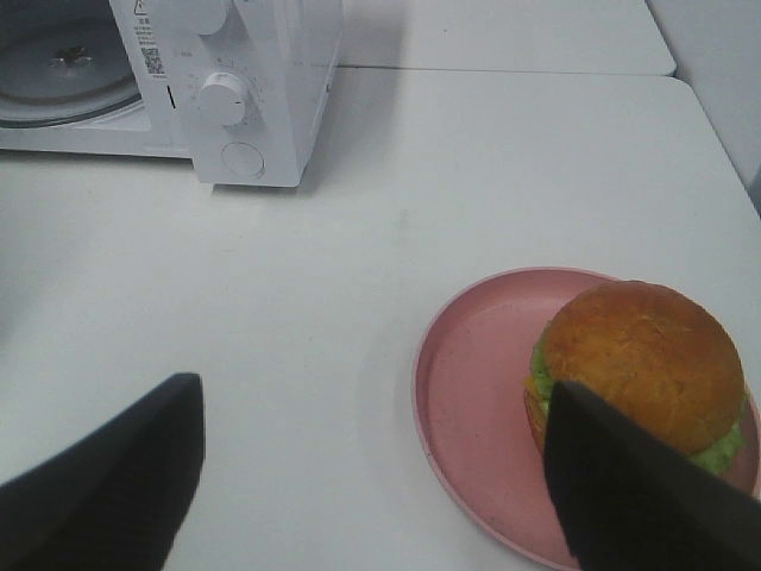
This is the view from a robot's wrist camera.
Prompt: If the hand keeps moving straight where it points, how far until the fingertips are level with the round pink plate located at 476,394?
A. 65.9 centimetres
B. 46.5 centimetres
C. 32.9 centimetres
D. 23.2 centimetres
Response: D

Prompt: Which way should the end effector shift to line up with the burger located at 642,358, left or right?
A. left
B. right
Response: B

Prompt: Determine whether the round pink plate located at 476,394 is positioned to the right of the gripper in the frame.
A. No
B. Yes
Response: B

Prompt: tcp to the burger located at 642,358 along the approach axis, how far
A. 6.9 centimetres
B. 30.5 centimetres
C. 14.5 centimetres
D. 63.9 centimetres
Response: C

